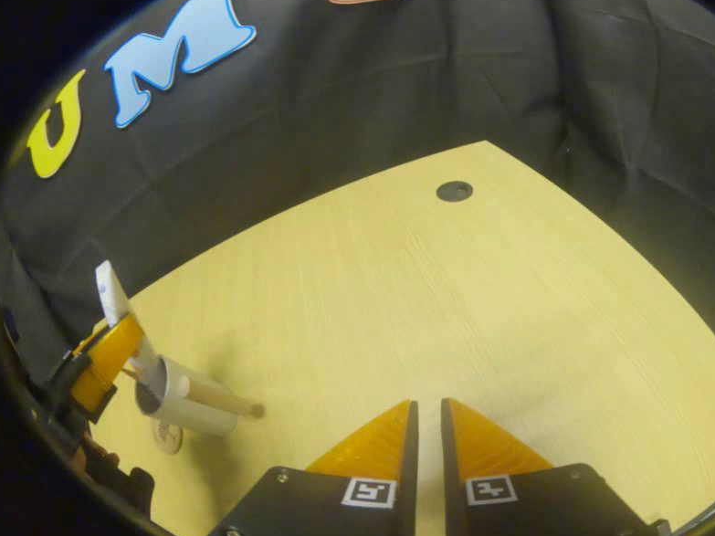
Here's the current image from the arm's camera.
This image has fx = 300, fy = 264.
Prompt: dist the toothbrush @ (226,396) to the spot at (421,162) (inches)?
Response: Roughly 20.4 inches

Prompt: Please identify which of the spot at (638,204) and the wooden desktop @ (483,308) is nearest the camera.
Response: The wooden desktop @ (483,308)

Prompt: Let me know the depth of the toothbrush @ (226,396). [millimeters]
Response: Roughly 244 millimeters

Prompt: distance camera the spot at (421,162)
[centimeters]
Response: Roughly 52.6 centimeters

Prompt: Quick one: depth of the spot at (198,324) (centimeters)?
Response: Roughly 41.7 centimeters

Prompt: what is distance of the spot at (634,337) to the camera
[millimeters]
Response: Roughly 185 millimeters

